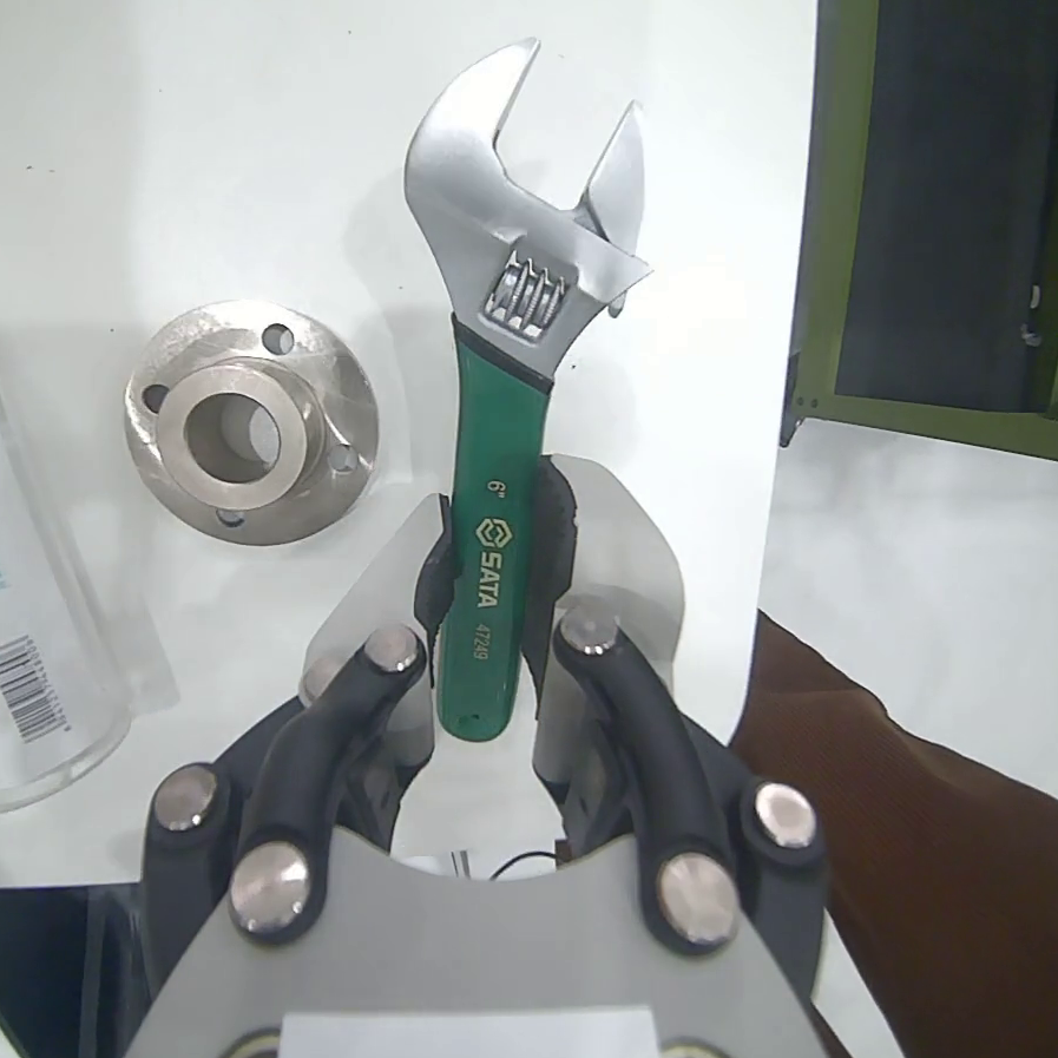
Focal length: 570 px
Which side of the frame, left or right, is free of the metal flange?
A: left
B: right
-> B
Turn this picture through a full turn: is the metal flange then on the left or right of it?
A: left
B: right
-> A
